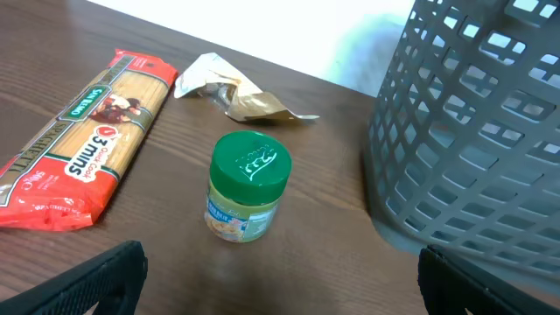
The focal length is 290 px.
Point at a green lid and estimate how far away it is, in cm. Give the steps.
Location: (249, 184)
Edge pixels: (213, 155), (287, 180)
Apparent size = sqrt((287 - 213)^2 + (180 - 155)^2) = 78 px
Physical size ≈ 6.0 cm
Depth = focal length * physical size / apparent size = 290 * 6.0 / 78 = 22.3 cm
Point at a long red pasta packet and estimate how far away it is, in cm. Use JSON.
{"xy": [84, 148], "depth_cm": 26.1}
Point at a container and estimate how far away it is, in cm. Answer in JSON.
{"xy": [472, 131], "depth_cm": 20.1}
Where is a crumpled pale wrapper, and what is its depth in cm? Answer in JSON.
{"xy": [231, 87], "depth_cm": 40.4}
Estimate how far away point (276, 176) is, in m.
0.225
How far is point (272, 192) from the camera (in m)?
0.223
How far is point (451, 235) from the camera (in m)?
0.275
